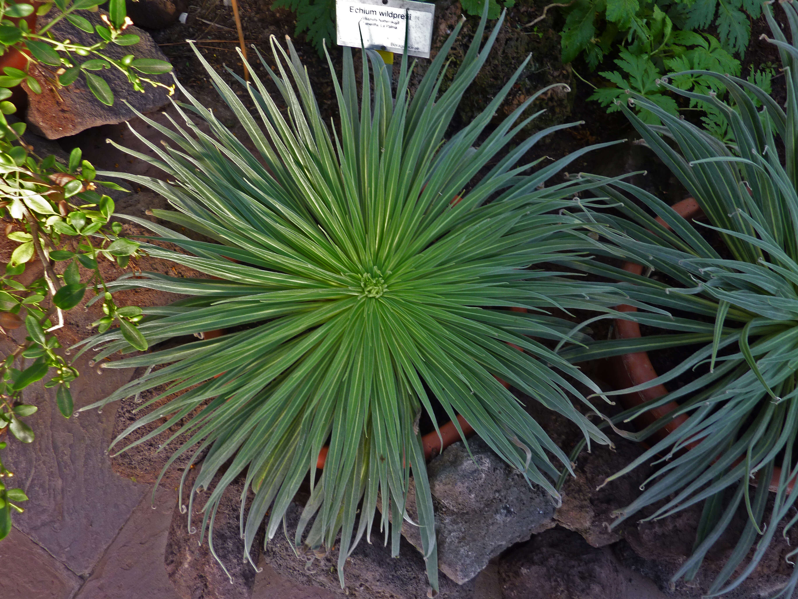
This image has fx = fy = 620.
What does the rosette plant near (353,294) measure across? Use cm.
roughly 59.4 cm
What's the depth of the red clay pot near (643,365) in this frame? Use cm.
roughly 68.9 cm
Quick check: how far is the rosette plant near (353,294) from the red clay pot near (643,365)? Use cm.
roughly 33.4 cm
